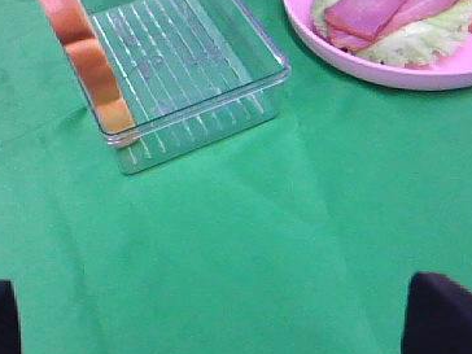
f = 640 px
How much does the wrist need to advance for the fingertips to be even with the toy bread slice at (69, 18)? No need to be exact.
approx. 268 millimetres
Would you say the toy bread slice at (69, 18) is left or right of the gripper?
left
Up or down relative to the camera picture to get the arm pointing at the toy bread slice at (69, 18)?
up
